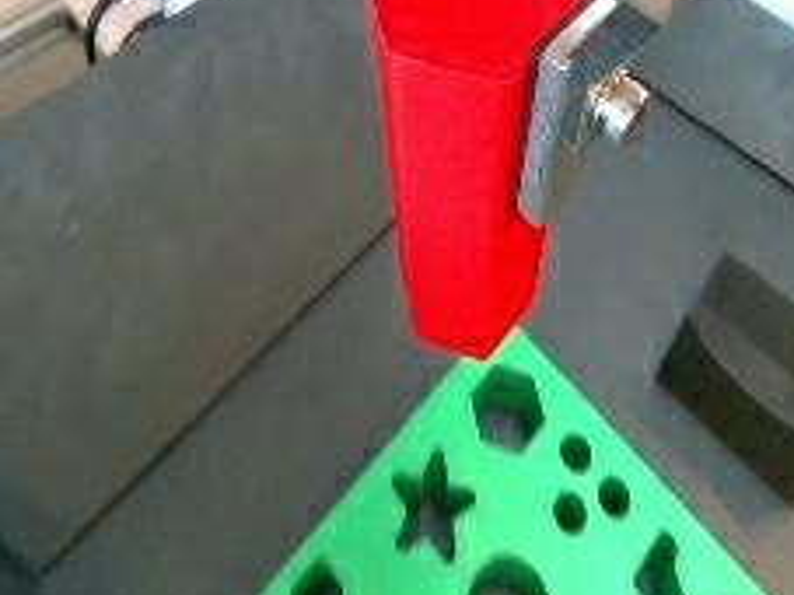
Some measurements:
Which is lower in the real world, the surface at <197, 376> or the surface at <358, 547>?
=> The surface at <197, 376>.
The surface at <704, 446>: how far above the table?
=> 0.0 cm.
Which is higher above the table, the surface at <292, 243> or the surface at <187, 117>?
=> The surface at <187, 117>.
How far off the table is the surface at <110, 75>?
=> 16.2 cm.
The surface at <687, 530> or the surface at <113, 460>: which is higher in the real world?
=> The surface at <687, 530>.
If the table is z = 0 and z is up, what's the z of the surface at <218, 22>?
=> 15.5 cm.
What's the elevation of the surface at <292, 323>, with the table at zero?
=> 0.0 cm.
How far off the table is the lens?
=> 41.8 cm.
